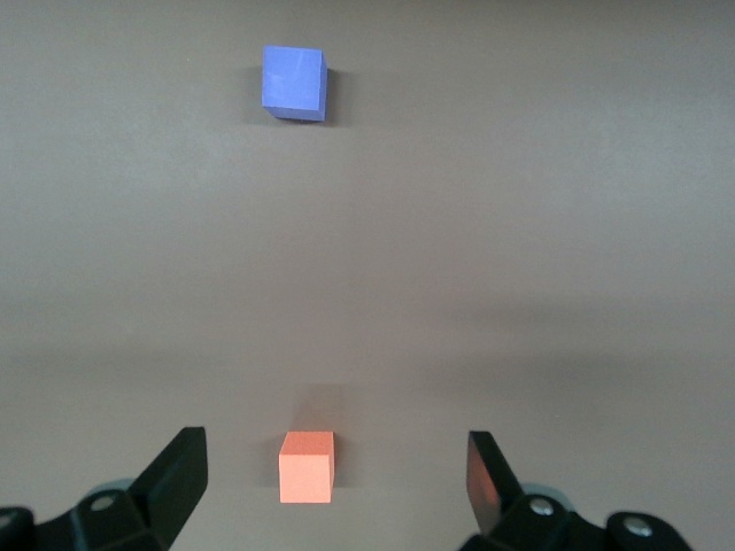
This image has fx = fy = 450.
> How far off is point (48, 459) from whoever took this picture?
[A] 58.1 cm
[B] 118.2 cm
[A] 58.1 cm
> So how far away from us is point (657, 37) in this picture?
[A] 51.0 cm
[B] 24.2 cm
[A] 51.0 cm
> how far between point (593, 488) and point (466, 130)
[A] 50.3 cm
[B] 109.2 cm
[A] 50.3 cm
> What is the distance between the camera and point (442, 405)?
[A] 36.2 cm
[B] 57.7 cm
[B] 57.7 cm
